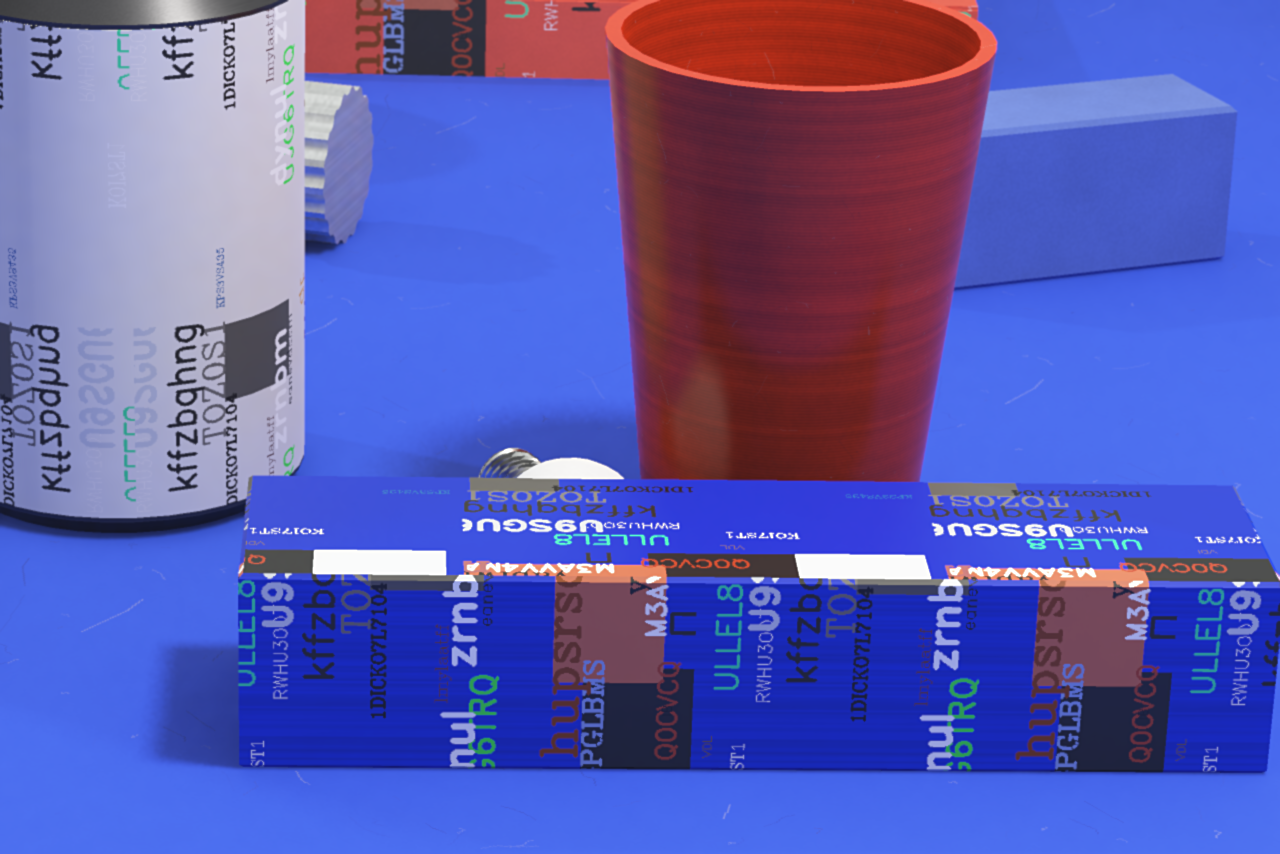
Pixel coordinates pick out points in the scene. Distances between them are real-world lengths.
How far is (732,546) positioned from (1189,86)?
312 mm

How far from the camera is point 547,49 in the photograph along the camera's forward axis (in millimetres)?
1097

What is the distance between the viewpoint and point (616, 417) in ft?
2.832

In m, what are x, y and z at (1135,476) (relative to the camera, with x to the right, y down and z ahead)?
(0.105, 0.010, 0.841)

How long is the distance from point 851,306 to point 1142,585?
8.6 centimetres

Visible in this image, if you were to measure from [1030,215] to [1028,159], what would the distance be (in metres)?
0.014

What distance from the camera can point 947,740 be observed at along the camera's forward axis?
70.5 cm

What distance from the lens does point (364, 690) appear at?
69.6 centimetres

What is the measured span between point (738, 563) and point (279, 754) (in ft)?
0.286

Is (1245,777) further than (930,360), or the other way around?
(930,360)

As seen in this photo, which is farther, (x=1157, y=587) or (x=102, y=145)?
(x=102, y=145)

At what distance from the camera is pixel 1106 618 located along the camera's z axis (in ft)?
2.290

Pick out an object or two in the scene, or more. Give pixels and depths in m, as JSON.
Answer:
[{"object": "box", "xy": [753, 625], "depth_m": 0.695}]

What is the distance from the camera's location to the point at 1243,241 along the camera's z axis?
3.242 ft

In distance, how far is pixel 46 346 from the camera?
778 mm

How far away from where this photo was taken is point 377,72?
3.603 ft

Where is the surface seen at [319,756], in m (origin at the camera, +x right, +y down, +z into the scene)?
(-0.056, 0.058, 0.700)

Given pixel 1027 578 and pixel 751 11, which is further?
pixel 751 11
